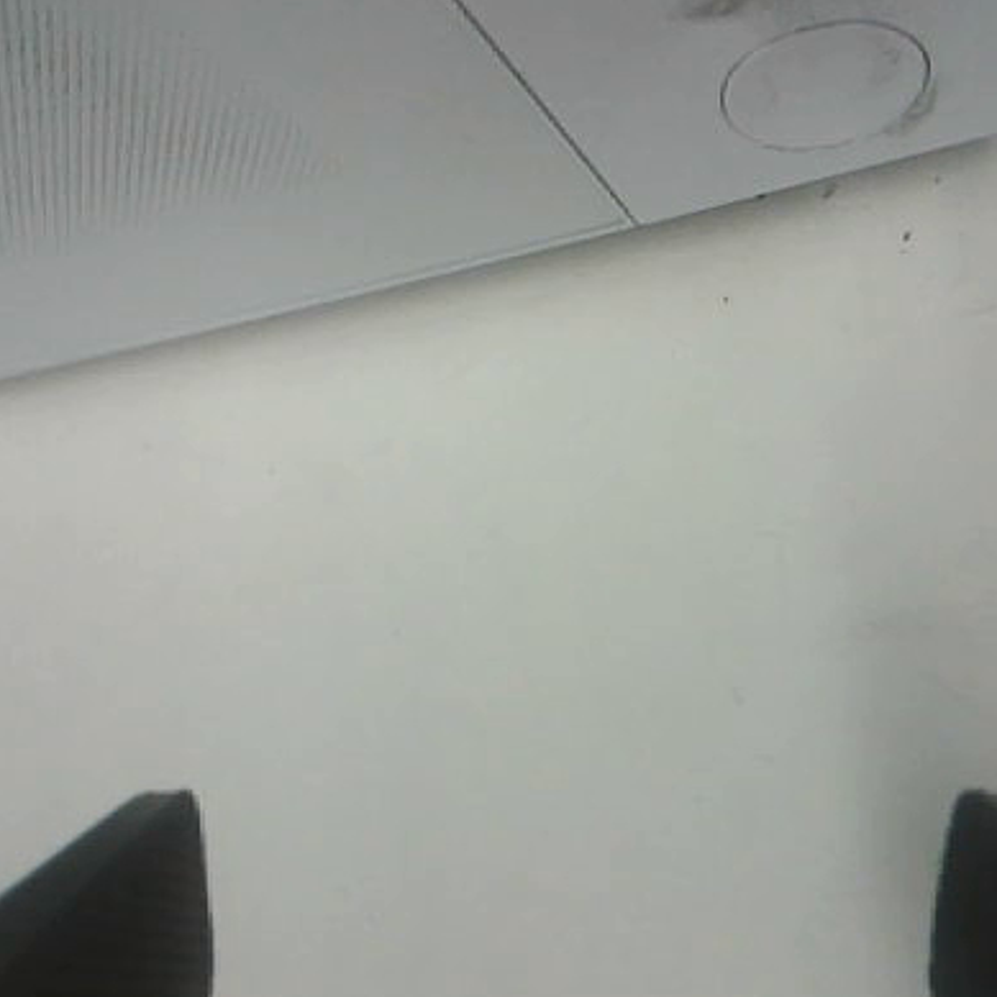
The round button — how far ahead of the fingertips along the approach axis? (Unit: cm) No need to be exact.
14cm
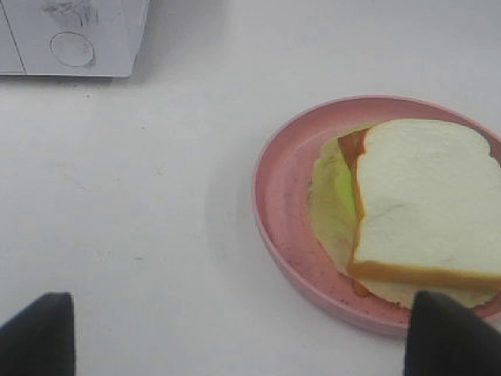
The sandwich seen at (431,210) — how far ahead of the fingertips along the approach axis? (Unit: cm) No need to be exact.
25cm
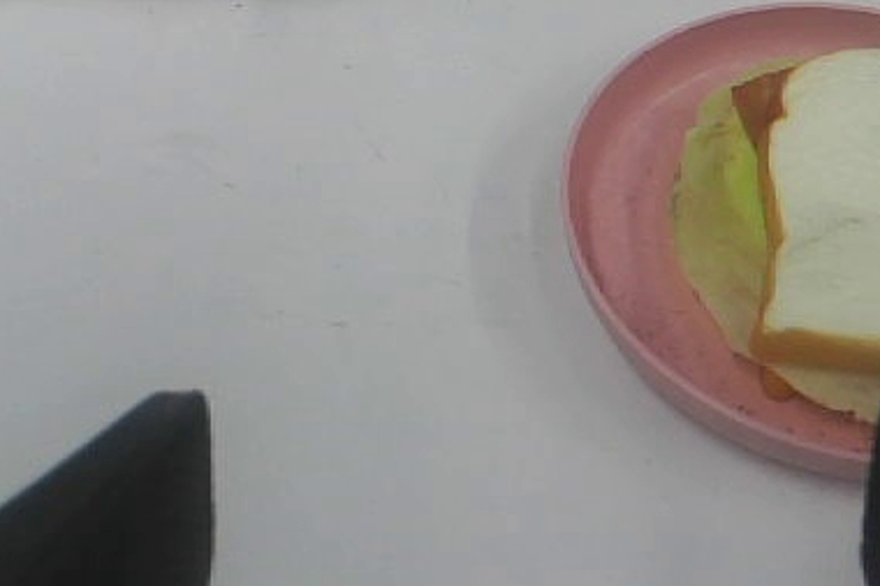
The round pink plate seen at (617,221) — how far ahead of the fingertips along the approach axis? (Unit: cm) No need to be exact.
30cm
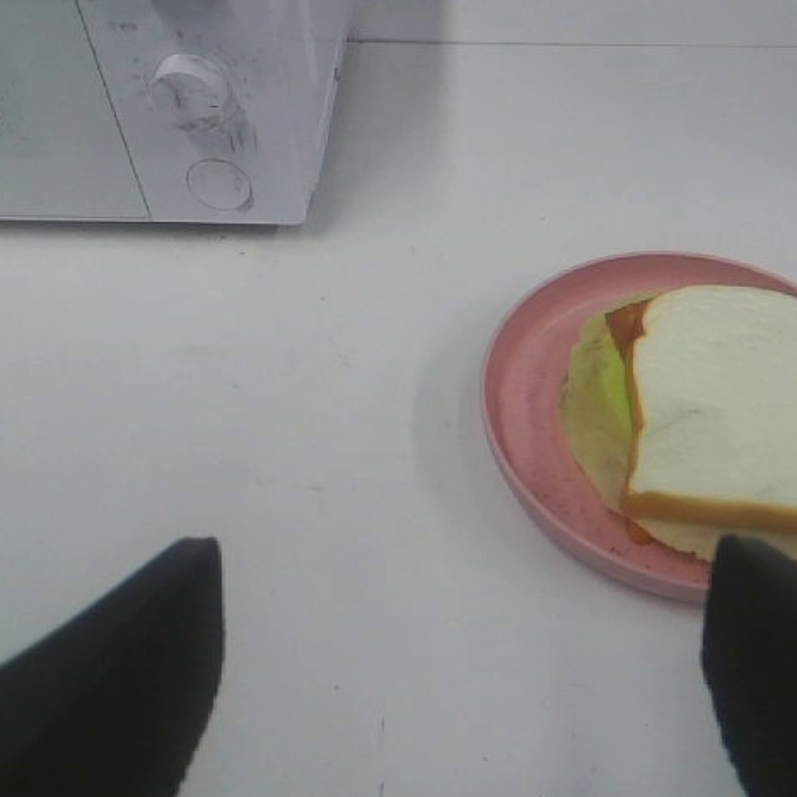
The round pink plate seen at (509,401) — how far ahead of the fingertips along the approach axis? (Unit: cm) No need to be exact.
31cm
